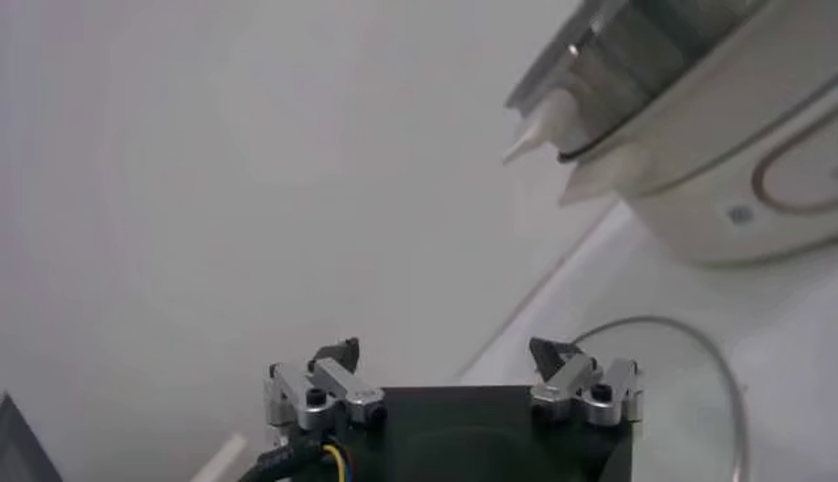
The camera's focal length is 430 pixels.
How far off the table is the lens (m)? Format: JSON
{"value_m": 0.211}

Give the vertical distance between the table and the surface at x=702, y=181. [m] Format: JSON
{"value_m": 0.084}

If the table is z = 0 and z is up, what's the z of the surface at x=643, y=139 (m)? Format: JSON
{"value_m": 0.133}

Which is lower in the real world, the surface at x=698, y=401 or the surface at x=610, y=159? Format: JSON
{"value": "surface at x=698, y=401"}

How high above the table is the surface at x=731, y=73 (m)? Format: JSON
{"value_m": 0.132}

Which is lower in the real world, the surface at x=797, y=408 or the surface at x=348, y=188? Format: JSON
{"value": "surface at x=797, y=408"}

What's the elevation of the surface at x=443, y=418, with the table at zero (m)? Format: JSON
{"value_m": 0.165}

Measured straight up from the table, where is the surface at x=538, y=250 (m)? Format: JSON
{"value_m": 0.039}

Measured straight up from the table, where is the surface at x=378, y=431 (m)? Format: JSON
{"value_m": 0.180}

